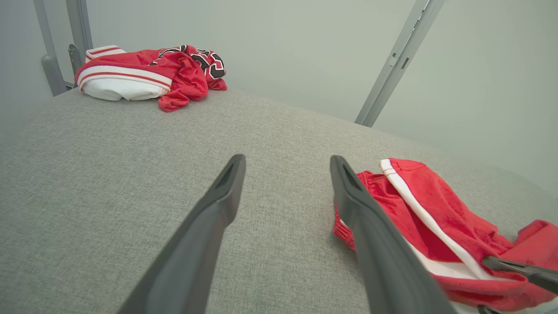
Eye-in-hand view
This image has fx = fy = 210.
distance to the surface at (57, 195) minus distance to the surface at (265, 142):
-12 cm
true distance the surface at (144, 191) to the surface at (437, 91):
86 cm
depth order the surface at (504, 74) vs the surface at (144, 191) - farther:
the surface at (504, 74)
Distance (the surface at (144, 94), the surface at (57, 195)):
18 cm
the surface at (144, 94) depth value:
30 cm
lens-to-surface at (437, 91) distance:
69 cm
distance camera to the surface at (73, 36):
63 cm
